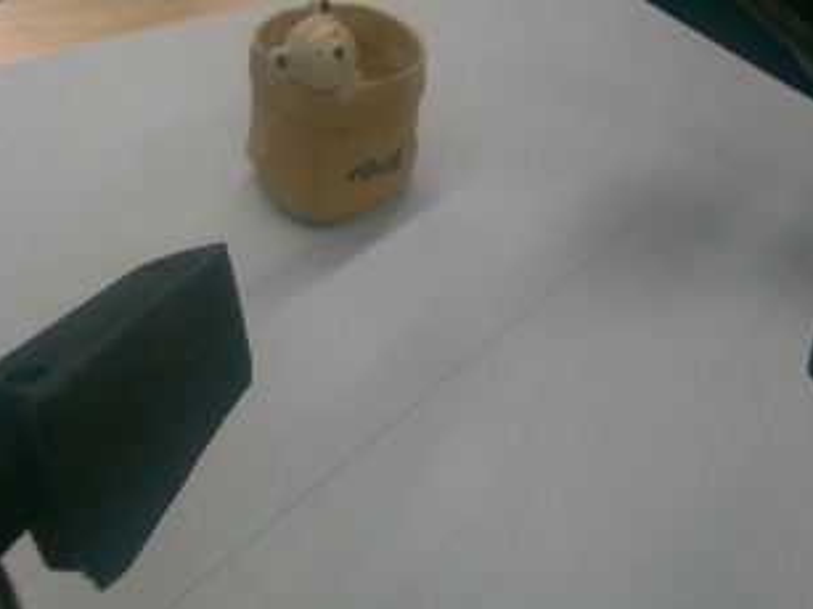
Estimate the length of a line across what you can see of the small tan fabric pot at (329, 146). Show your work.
True span ≈ 7.4 cm
Edges: (253, 111), (417, 116)
Apparent span = √((417 - 253)² + (116 - 111)²) = 164 px
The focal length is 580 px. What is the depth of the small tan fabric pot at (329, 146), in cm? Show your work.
Depth = focal length × true span / apparent span = 580 × 7.4 / 164 = 26.2 cm
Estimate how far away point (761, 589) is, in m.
0.232
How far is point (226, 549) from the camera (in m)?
0.198
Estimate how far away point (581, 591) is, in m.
0.216
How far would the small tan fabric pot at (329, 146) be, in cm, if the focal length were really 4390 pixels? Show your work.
Depth = focal length × true span / apparent span = 4390 × 7.4 / 164 = 198.1 cm
